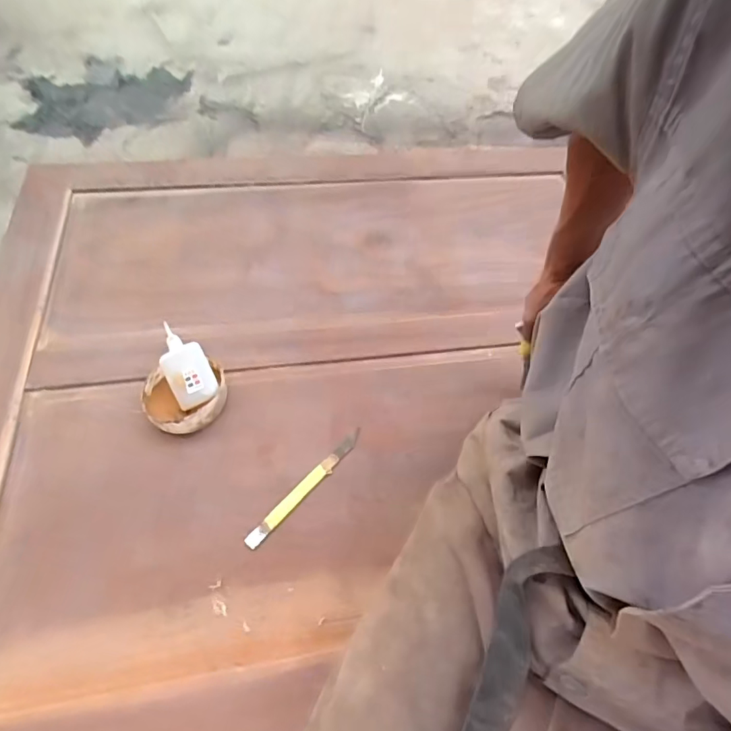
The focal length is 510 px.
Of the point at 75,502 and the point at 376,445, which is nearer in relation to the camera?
the point at 75,502

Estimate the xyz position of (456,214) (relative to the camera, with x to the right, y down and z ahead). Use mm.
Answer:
(160, -266, 903)

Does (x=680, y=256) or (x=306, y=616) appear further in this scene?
(x=306, y=616)

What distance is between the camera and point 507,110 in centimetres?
237.6

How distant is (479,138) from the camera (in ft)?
7.49

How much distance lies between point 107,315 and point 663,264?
0.73m

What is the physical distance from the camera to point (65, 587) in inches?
19.74

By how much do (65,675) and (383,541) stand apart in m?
0.32

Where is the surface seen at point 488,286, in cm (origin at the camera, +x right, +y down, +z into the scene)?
(19.7, -12.6, 81.8)

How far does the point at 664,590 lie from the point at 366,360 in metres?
0.50

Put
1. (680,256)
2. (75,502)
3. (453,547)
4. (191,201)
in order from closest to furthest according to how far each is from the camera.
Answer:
(680,256)
(453,547)
(75,502)
(191,201)

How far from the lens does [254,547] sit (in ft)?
1.78

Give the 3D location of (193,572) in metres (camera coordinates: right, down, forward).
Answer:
(-0.176, 0.212, 0.524)

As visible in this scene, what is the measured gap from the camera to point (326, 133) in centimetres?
219.2

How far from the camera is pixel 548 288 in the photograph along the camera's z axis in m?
0.56

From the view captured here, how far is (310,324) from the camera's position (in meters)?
0.75

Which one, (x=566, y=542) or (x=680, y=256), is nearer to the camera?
(x=680, y=256)

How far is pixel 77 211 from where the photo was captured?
0.93m

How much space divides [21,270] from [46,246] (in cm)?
5.4

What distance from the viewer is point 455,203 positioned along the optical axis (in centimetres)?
92.4

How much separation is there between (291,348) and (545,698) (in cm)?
49.2

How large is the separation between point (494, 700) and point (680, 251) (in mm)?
328

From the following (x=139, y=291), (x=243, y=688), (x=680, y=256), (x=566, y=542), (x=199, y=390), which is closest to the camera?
(x=680, y=256)
